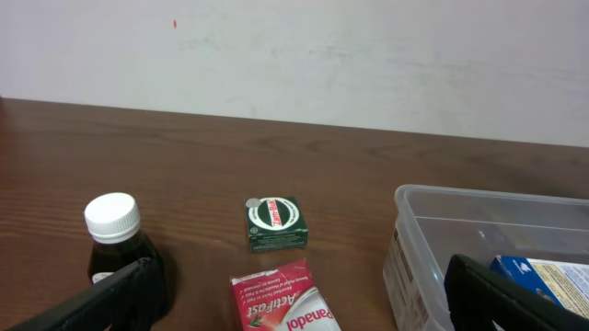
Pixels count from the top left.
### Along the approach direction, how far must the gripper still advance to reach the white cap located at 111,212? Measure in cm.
approx. 8.7 centimetres

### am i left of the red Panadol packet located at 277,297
no

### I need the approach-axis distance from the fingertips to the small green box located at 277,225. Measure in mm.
approx. 188 millimetres

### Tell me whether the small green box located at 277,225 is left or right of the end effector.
left

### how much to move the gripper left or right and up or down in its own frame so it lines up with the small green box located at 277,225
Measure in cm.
left 2.0 centimetres and down 12.6 centimetres

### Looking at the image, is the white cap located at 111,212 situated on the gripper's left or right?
left

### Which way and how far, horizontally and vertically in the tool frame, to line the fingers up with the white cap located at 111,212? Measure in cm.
left 11.8 centimetres and down 3.9 centimetres

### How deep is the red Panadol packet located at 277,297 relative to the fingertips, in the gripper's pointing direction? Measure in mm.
approx. 95 millimetres

